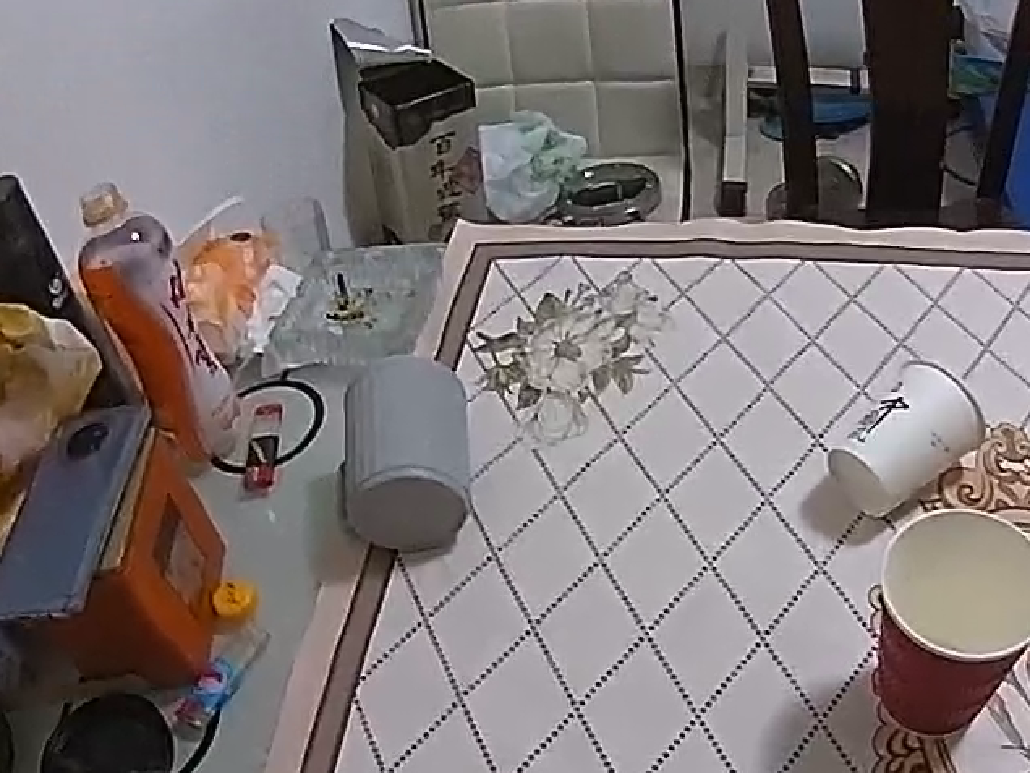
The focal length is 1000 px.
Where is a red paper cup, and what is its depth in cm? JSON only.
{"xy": [951, 631], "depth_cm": 45.0}
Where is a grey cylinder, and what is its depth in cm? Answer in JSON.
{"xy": [408, 454], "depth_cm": 60.3}
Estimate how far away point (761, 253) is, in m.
0.83
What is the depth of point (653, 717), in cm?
55.3
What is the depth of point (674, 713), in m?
0.55
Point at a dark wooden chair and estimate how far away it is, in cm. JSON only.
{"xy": [904, 25], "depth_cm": 124.8}
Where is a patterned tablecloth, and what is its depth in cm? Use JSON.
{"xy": [593, 770], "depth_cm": 53.4}
